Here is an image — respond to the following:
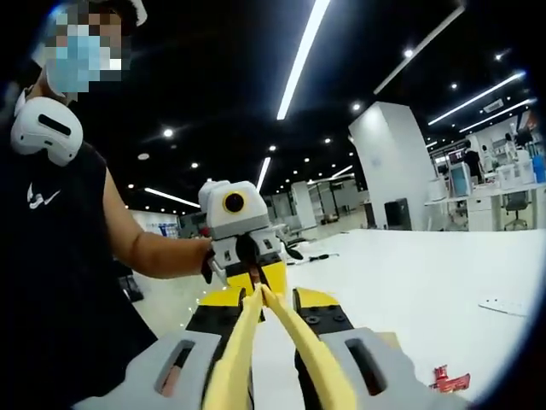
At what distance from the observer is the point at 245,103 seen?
2397mm

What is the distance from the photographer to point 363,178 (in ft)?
11.187

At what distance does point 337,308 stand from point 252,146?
400.5 cm

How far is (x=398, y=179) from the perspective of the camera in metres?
2.314

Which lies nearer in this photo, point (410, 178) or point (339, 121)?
point (410, 178)

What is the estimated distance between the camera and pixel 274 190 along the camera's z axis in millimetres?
5947

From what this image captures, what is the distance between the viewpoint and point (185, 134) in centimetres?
274.6

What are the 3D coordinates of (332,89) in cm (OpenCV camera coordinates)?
(99.1, -189.2, 225.9)

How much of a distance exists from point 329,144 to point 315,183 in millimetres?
1634

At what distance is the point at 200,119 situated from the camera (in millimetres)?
2487

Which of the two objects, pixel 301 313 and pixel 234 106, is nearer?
pixel 301 313

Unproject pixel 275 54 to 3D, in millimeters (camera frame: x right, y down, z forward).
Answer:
(77, -1810, 1526)

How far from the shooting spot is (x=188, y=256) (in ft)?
0.993

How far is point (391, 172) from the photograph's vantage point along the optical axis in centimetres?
245.8

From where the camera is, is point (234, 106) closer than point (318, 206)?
Yes

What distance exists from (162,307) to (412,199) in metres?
4.601

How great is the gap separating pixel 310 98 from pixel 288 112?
0.477 meters

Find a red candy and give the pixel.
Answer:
[450, 383]
